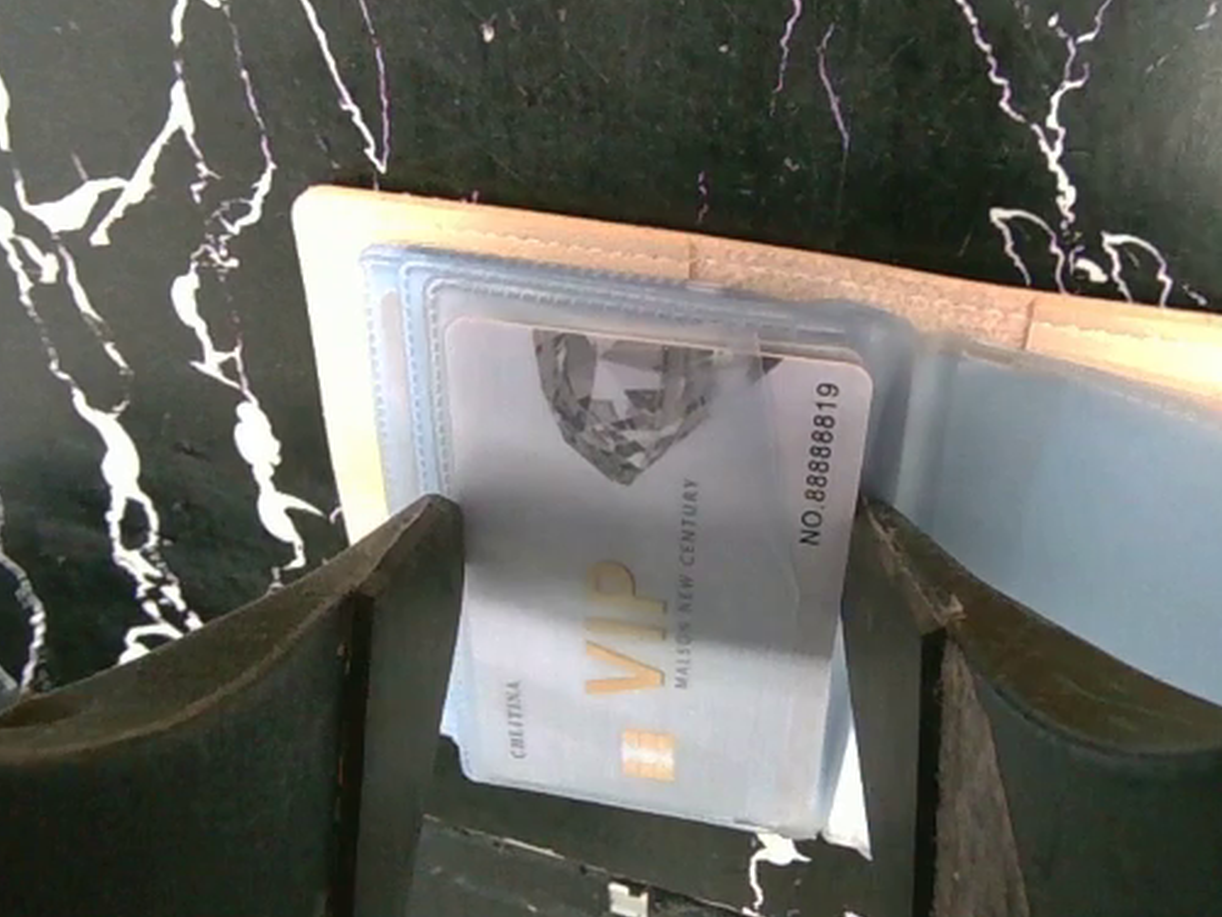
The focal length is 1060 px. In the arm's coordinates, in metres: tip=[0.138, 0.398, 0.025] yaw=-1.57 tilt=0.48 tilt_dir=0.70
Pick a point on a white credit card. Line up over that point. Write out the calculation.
White credit card: pixel (648, 458)
Where the gripper would land: (649, 522)
Error right in the picture ≈ 0.001 m
Error up in the picture ≈ 0.013 m
Picture right, in the arm's axes = (cos(yaw), sin(yaw)) = (cos(-1.57), sin(-1.57)) = (0.001, -1.000)
Picture up, in the arm's axes = (-sin(yaw), cos(yaw)) = (1.000, 0.001)
Move = error right × picture right + error up × picture up = 0.001 × (0.001, -1.000) + 0.013 × (1.000, 0.001) = (0.013, -0.001) m
Goal = tip + move = (0.138, 0.398) + (0.013, -0.001) = (0.151, 0.397) m
Distance to move = √(0.013² + (-0.001)²) = 0.013 m
Lined up already (within 0.02 m)? 0.013 < 0.02, so yes
